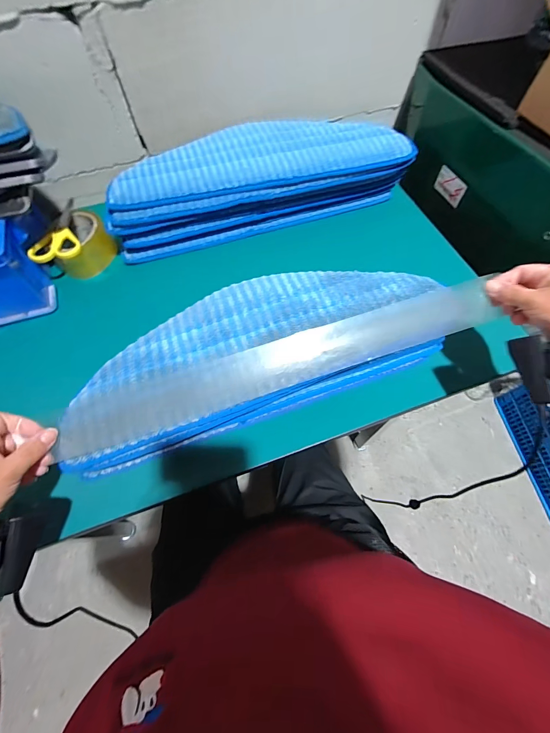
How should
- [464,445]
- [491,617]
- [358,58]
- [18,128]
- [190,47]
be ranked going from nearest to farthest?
[491,617], [18,128], [190,47], [358,58], [464,445]

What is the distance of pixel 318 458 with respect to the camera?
0.629 m

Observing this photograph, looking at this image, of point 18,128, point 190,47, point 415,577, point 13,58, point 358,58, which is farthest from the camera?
point 358,58

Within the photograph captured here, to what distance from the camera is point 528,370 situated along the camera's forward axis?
324 millimetres

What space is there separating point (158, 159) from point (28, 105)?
19.6 cm

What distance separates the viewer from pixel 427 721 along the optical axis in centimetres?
15.4

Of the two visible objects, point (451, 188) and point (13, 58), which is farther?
point (451, 188)

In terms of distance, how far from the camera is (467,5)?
575mm

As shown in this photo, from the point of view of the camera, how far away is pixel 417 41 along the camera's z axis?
23.42 inches

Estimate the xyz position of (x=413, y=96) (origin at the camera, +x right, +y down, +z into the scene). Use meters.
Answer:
(0.292, -0.571, 0.665)

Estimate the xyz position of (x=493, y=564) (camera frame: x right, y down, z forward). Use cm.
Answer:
(67.2, 60.9, 97.0)

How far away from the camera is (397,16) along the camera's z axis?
566mm

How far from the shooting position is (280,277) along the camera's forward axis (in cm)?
43.3

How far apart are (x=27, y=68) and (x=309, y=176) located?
0.430 metres

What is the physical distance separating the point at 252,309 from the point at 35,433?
0.270 metres

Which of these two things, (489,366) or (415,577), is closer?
(415,577)

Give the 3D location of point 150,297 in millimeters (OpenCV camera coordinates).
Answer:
(-254, -141, 642)

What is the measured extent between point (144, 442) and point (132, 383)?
2.65 inches

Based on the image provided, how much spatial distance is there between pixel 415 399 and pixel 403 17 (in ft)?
2.257

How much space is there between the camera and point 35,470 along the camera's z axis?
0.319m

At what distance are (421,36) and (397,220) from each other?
1.066 feet

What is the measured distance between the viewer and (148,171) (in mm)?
510

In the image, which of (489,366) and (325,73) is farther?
(325,73)
